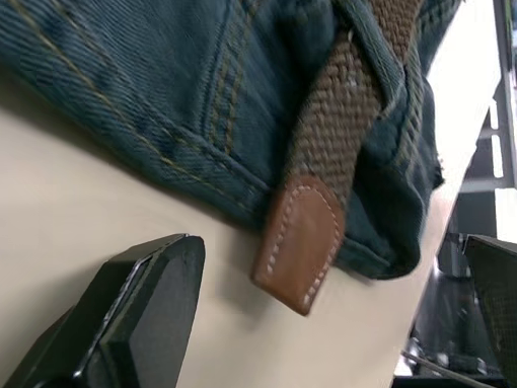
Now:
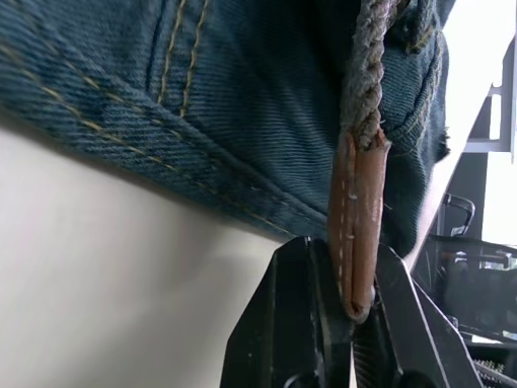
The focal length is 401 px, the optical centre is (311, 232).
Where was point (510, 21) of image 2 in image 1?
[493, 66]
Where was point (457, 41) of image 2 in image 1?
[444, 86]
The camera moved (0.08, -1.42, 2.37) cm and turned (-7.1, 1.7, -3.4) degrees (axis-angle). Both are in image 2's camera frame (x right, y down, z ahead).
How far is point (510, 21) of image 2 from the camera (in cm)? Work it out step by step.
Same point in image 1: (493, 66)
Lens distortion: small
With the camera's turn undone = (493, 66) rotated by (7.1, -1.7, 3.4) degrees = (501, 19)
Disparity in x = 501 - 510 = -9 px, too small to triangulate
Depth ≈ 43.3 cm
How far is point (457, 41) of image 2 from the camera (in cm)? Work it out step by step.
Same point in image 1: (444, 86)
Lens distortion: small
With the camera's turn undone = (444, 86) rotated by (7.1, -1.7, 3.4) degrees = (448, 37)
Disparity in x = 448 - 457 = -9 px, too small to triangulate
Depth ≈ 31.3 cm
